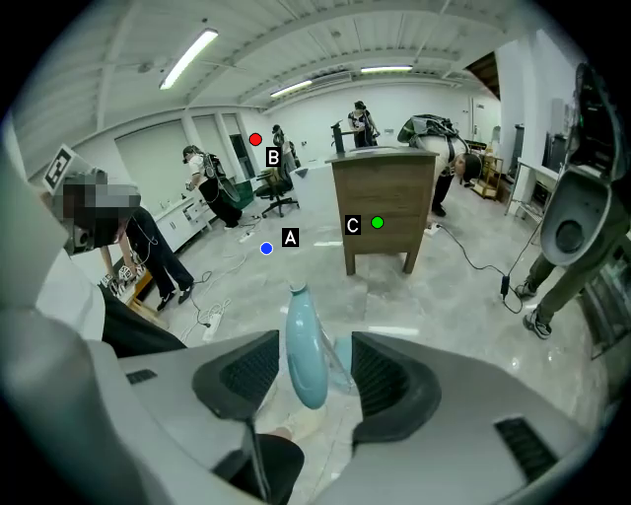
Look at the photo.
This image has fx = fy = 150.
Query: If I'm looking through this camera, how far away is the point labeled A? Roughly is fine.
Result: approx. 5 ft
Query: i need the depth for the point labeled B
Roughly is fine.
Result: approx. 12 ft
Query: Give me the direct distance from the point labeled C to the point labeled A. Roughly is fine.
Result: approx. 4 ft
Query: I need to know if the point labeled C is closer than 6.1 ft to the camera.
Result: yes
